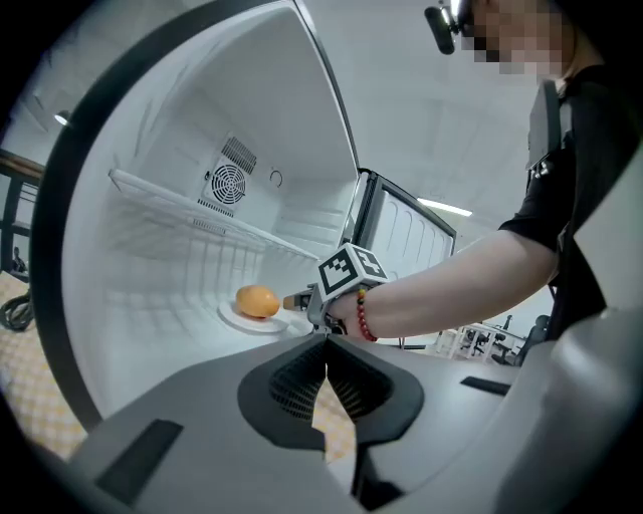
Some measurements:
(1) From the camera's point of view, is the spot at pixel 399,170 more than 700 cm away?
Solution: nope
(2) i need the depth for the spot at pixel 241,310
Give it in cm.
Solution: 28.1 cm
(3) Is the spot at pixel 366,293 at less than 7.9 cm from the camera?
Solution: nope
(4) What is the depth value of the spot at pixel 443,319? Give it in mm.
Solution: 140 mm
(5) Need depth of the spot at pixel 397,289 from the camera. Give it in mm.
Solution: 168 mm
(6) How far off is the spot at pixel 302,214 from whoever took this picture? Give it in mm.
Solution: 399 mm
